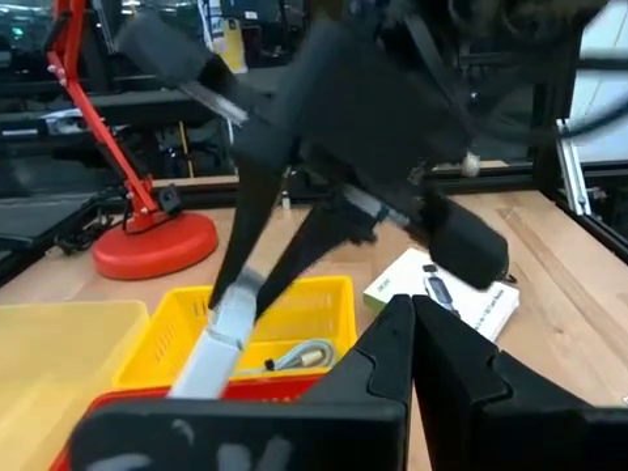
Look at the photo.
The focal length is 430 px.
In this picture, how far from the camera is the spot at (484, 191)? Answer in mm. About 667 millimetres
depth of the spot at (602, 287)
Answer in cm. About 39.5 centimetres
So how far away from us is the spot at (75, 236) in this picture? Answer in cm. About 61.9 centimetres
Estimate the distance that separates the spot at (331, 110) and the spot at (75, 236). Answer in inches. About 23.2 inches
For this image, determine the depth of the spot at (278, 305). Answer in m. About 0.365 metres
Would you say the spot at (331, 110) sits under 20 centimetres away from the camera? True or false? True
